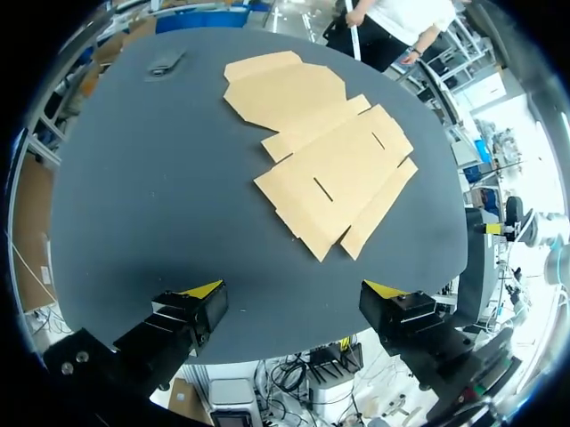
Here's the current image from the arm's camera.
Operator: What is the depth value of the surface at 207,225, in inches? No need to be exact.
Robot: The camera is 8 inches from the surface at 207,225.
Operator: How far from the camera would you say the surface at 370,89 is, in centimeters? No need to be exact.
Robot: Close to 38 centimeters.
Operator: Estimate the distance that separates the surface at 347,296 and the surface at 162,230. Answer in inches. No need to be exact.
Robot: They're about 11 inches apart.
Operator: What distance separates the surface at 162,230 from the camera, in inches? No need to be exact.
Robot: 8 inches from the camera.
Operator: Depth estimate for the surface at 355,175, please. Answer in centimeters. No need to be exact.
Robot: Close to 30 centimeters.
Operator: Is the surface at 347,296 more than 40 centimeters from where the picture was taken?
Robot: No.
